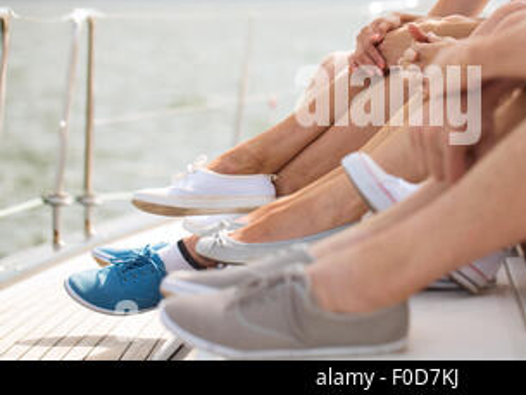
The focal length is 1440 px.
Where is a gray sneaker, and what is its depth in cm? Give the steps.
Location: (280, 321)
Opposite edges: (161, 314), (407, 330)
Apparent span = sqrt((407 - 161)^2 + (330 - 314)^2) = 247 px
Physical span: about 28.9 cm
Distance from the camera = focal length * physical span / apparent span = 1440 * 28.9 / 247 = 168.5 cm
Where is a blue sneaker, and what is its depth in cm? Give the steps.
Location: (121, 285)
Opposite edges: (68, 294), (166, 273)
Apparent span = sqrt((166 - 68)^2 + (294 - 273)^2) = 100 px
Physical span: about 14.5 cm
Distance from the camera = focal length * physical span / apparent span = 1440 * 14.5 / 100 = 208.8 cm
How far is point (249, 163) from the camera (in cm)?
238.5
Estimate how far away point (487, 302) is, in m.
1.898
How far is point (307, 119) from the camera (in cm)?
241.3
